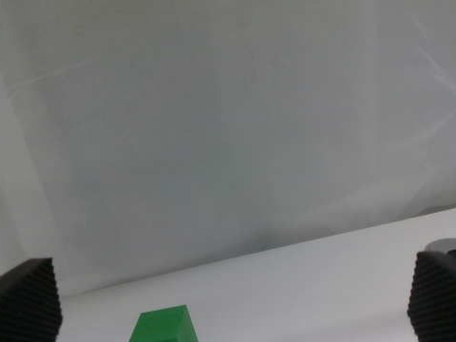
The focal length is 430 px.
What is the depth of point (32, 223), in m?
0.604
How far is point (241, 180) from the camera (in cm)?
59.7
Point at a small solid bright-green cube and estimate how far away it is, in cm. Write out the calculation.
Location: (162, 326)
Edge pixels: (137, 323), (191, 323)
Size in pixels = 191 - 137 = 54 px
Physical size ≈ 5.4 cm
Depth = focal length × physical size / size in pixels = 430 × 5.4 / 54 = 43.0 cm
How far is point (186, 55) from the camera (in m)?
0.548
